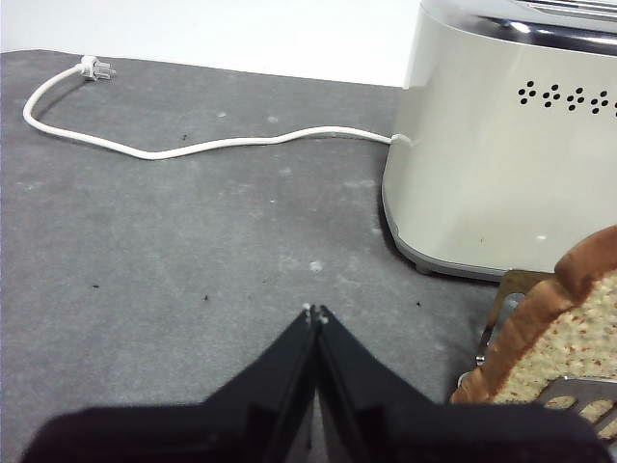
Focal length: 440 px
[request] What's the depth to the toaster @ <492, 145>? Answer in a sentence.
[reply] Relative to the camera, the toaster @ <492, 145> sits at a depth of 0.258 metres.
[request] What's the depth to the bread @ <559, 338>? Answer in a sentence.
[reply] Relative to the camera, the bread @ <559, 338> sits at a depth of 0.173 metres.
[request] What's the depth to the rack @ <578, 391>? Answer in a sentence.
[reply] Relative to the camera, the rack @ <578, 391> sits at a depth of 0.195 metres.
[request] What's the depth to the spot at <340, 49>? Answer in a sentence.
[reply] Relative to the camera, the spot at <340, 49> sits at a depth of 0.710 metres.
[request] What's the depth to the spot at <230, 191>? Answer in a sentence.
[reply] Relative to the camera, the spot at <230, 191> sits at a depth of 0.411 metres.
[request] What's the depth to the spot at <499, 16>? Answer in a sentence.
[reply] Relative to the camera, the spot at <499, 16> sits at a depth of 0.232 metres.
